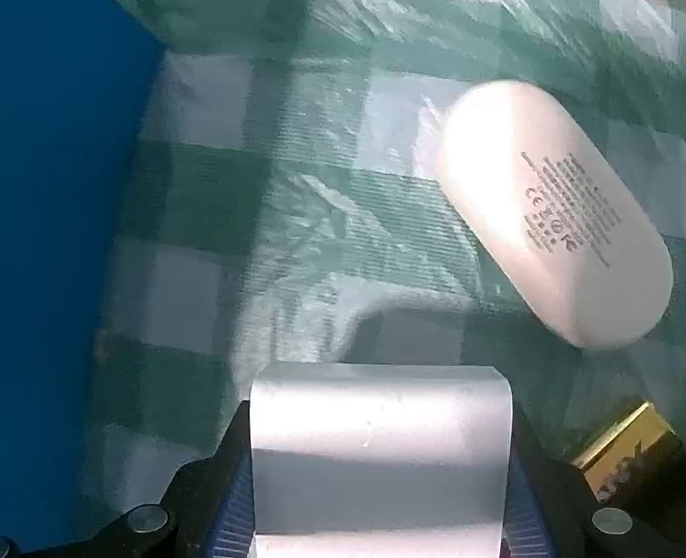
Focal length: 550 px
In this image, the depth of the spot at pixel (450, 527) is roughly 3.7in.
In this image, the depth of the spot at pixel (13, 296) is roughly 4.5in.
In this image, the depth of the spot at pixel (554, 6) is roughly 5.4in.
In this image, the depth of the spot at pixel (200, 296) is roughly 6.1in.
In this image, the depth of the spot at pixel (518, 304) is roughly 5.6in.
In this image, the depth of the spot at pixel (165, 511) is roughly 3.0in.
